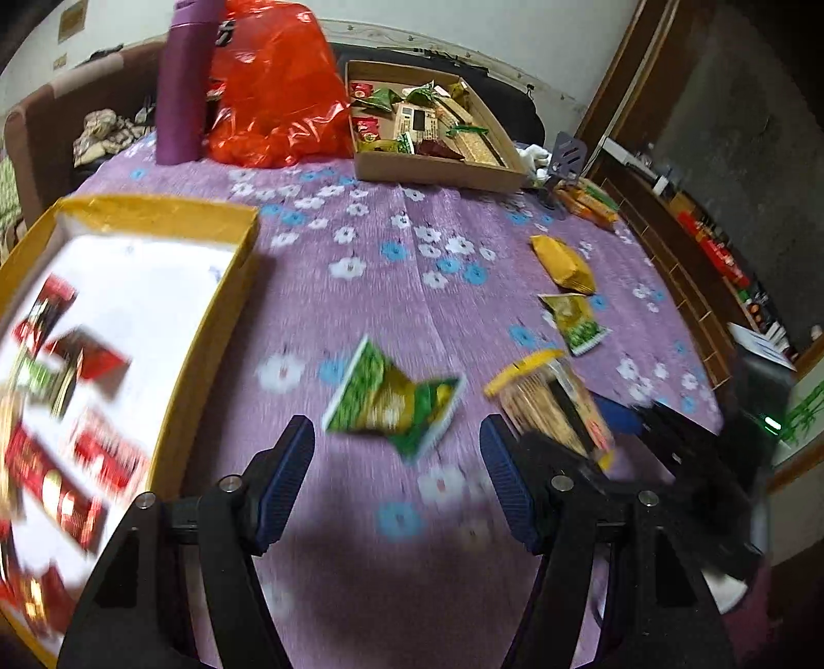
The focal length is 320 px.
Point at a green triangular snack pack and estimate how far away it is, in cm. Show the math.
Pixel: (394, 402)
Opposite edges: (341, 381), (448, 426)
Apparent span = √((448 − 341)² + (426 − 381)²) = 116 px
Actual span ≈ 5.6 cm
Distance = focal length × actual span ÷ apparent span = 320 × 5.6 ÷ 116 = 15.4 cm
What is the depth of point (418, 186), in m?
0.319
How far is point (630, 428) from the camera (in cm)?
16.9
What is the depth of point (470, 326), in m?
0.228
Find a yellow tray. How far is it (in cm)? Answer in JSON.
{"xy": [206, 330], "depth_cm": 13.0}
